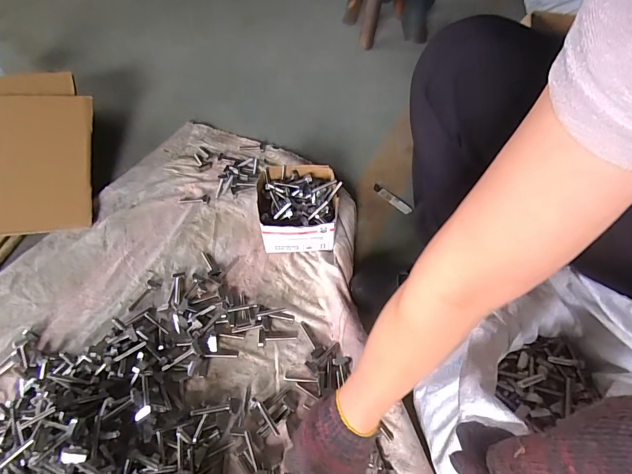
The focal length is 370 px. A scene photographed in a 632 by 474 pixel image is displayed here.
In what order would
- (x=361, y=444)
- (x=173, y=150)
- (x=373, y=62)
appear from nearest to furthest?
(x=361, y=444), (x=173, y=150), (x=373, y=62)

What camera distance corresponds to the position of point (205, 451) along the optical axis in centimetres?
47.6

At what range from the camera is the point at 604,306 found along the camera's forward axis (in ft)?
1.320

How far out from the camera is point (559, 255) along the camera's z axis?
0.756ft

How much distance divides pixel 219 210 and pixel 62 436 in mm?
440

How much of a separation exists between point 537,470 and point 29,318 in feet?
2.374

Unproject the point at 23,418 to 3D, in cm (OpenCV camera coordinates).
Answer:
(-38.9, 24.1, 48.9)

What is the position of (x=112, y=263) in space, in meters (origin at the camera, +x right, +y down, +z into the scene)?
(-0.372, 0.049, 0.671)

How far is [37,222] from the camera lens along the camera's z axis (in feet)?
2.544

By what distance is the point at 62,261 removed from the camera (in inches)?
26.71

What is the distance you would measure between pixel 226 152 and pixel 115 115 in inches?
14.31

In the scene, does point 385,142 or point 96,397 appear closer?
point 96,397

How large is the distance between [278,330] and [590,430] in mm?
437

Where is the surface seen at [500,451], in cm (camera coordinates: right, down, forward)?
(12.3, 14.3, 24.4)

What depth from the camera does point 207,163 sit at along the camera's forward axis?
32.60 inches

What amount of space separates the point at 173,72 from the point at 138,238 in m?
1.110

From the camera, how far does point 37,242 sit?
27.38 inches

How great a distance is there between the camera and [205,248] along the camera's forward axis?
2.270 ft

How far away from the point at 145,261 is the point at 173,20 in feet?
4.149

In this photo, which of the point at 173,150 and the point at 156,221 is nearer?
the point at 156,221

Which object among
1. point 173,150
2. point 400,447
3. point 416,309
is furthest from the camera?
point 173,150

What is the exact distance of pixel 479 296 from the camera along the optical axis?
27.3cm

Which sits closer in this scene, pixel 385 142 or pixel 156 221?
pixel 156 221
